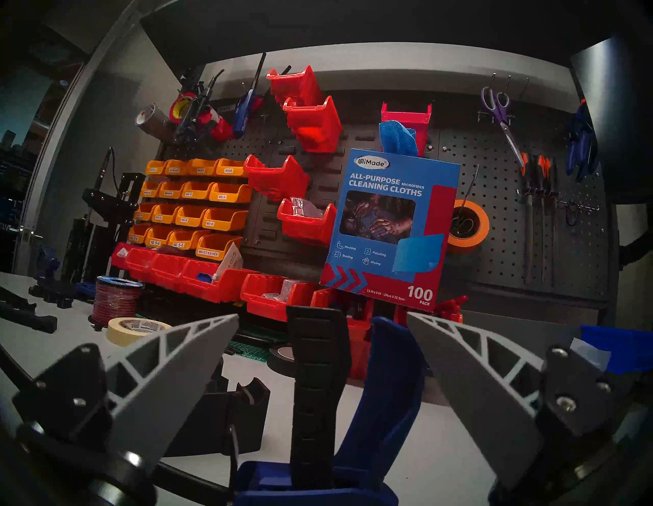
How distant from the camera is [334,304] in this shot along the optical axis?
43.8cm

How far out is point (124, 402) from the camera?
1.94 inches

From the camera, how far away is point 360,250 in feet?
1.28

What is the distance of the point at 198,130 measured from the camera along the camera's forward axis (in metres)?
0.67

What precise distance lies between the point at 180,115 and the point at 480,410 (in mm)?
976

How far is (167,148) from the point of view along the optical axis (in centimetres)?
84.9

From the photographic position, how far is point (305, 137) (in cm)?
59.1

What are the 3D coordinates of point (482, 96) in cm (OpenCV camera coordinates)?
(36.2, -34.8, 48.7)

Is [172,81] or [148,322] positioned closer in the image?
[148,322]

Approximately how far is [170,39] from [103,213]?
66.6 centimetres

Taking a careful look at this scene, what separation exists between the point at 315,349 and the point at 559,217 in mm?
675

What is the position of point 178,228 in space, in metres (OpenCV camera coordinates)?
(-0.421, -0.065, 0.704)

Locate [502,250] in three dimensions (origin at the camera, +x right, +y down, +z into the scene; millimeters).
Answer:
(407, 0, 518)

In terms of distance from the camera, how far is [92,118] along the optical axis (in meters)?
1.25

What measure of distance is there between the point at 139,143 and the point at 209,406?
133.1 cm

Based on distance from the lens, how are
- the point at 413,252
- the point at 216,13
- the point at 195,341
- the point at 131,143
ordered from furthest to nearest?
the point at 131,143, the point at 216,13, the point at 413,252, the point at 195,341

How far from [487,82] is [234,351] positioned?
1.04 metres

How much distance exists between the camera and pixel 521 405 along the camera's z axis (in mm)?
48

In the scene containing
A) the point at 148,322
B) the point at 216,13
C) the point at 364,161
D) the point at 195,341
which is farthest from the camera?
the point at 216,13

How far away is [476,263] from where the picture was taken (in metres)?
0.53

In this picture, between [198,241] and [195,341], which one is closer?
[195,341]

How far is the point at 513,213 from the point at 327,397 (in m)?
0.62

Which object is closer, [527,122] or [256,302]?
[256,302]
